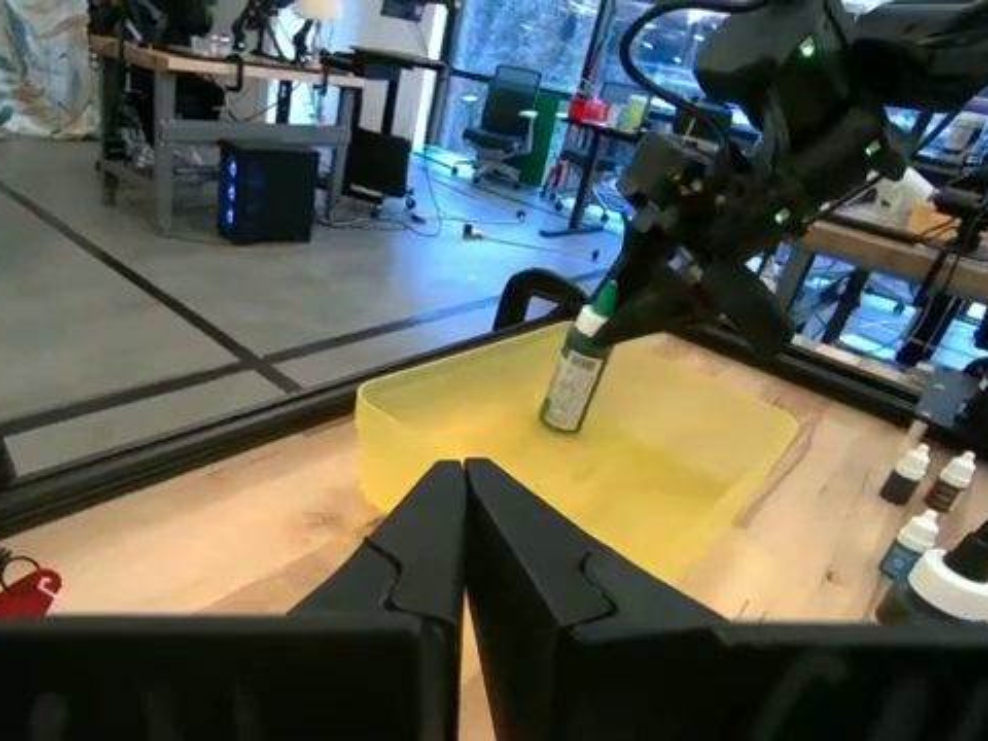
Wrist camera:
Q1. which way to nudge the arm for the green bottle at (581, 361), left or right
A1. Right

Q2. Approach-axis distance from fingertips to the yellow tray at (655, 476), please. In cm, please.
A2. 32.9 centimetres

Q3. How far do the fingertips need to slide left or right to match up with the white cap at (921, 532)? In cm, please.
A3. 30.6 centimetres to the right

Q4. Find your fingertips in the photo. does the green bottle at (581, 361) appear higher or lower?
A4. Higher

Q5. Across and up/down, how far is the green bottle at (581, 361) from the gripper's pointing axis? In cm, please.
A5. 11.7 centimetres to the right, then 10.1 centimetres down

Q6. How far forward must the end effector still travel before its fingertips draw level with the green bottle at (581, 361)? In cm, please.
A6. 36.8 centimetres

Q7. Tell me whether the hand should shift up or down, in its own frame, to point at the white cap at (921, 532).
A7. Down

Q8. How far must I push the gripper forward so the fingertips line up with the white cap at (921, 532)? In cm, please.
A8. 25.3 centimetres

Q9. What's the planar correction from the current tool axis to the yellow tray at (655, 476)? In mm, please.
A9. 168 millimetres to the right, then 175 millimetres down

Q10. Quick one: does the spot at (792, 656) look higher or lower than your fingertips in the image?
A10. Lower

